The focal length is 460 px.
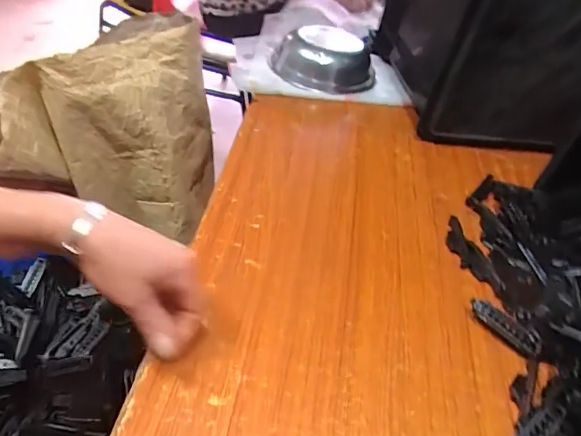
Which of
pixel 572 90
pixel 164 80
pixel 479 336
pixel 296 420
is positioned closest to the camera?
pixel 296 420

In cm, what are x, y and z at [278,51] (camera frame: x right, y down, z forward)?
(-2.1, -29.4, 81.8)

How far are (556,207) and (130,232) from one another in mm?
565

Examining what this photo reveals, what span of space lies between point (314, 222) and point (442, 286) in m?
0.17

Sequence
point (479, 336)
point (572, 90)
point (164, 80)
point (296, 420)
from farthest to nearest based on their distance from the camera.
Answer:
point (164, 80)
point (572, 90)
point (479, 336)
point (296, 420)

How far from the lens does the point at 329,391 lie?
0.42 m

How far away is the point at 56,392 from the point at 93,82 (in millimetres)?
432

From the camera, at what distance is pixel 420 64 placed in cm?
88.1

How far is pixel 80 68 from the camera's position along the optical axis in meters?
0.64

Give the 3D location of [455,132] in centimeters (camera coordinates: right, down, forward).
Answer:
(24.5, -12.7, 68.6)

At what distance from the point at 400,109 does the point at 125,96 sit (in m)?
0.44

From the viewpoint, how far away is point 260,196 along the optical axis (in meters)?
0.58

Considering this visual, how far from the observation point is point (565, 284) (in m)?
0.53

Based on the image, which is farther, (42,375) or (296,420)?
(42,375)

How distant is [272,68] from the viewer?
81.0 cm

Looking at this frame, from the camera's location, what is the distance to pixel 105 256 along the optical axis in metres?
0.35

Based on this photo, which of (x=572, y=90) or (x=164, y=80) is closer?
(x=572, y=90)

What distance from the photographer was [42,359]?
25.71 inches

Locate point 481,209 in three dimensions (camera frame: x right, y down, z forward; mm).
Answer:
(253, -12, 612)

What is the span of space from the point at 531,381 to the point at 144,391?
0.36 m

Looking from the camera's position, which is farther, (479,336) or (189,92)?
(189,92)

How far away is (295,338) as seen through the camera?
1.497ft

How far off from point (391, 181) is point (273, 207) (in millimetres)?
172
